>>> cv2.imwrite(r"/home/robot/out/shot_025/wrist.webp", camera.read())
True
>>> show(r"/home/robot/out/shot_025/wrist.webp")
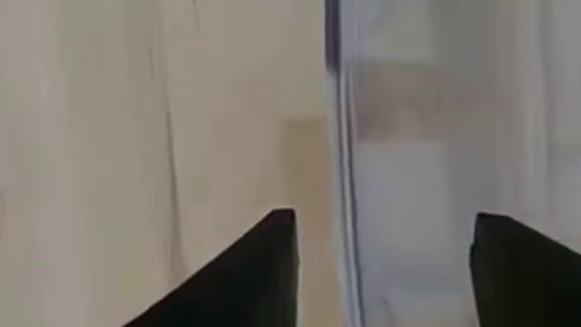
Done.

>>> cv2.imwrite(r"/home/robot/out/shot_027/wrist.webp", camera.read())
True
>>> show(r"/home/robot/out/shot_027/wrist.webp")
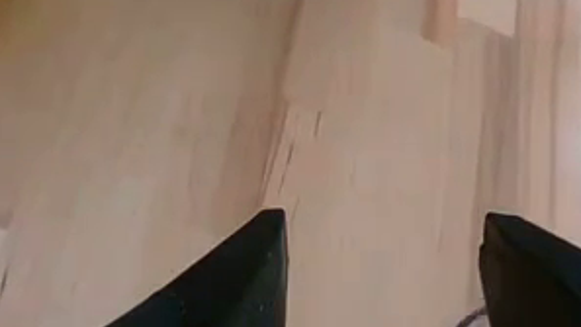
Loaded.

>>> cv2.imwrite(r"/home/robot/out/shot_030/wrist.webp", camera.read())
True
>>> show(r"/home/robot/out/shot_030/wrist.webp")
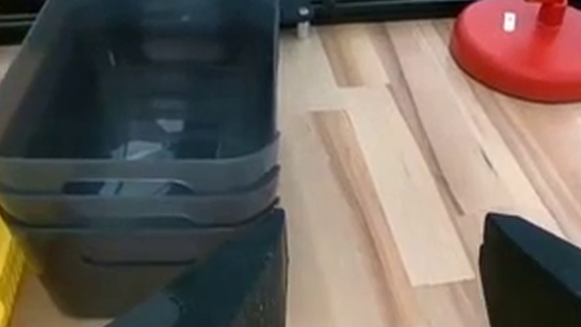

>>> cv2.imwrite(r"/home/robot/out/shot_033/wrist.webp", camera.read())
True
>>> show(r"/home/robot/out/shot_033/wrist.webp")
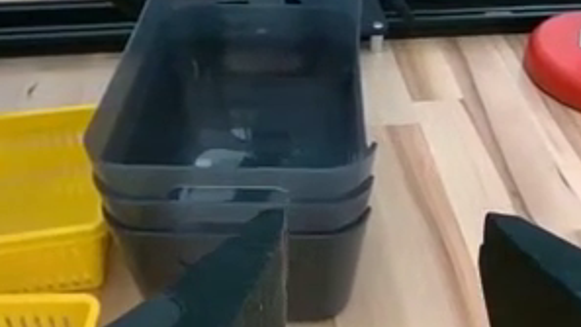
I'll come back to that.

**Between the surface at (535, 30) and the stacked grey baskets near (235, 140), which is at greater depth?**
It would be the surface at (535, 30).

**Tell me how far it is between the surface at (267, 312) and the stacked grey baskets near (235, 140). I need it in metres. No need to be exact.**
I'd say 0.41m.

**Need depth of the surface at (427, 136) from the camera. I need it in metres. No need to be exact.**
0.50m or so.

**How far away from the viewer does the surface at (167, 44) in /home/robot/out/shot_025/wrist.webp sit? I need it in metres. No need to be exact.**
Estimated at 0.27m.

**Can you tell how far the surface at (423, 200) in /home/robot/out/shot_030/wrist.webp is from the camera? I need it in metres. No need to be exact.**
The depth is 0.44m.

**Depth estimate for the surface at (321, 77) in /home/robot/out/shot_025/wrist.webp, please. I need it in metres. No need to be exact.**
About 0.27m.

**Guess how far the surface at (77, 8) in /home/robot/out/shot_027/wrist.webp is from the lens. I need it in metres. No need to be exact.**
It's about 0.28m away.

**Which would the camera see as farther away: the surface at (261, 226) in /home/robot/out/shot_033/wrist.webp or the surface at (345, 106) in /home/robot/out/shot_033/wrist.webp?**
I'd go with the surface at (345, 106) in /home/robot/out/shot_033/wrist.webp.

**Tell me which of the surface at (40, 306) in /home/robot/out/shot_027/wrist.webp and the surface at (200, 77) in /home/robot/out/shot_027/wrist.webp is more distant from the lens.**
The surface at (200, 77) in /home/robot/out/shot_027/wrist.webp is further.

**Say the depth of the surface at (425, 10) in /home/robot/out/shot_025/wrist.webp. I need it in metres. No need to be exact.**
Close to 0.26m.

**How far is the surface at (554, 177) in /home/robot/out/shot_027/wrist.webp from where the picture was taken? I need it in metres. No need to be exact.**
Roughly 0.35m.

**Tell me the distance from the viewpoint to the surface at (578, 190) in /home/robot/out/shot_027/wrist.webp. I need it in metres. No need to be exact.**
The depth is 0.35m.

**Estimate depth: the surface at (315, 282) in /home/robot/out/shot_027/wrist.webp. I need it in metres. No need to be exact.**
It's about 0.28m away.

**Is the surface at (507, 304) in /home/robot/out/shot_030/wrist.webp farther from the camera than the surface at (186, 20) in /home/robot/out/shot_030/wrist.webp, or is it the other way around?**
The more distant is the surface at (186, 20) in /home/robot/out/shot_030/wrist.webp.

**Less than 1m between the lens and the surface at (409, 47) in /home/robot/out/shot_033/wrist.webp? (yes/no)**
Yes.

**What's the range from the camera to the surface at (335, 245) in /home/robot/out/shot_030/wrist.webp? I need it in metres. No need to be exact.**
0.41m from the camera.

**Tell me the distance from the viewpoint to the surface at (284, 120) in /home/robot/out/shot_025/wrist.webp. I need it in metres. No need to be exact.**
Around 0.27m.

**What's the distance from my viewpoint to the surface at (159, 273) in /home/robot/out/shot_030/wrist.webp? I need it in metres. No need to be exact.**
Somewhere near 0.34m.

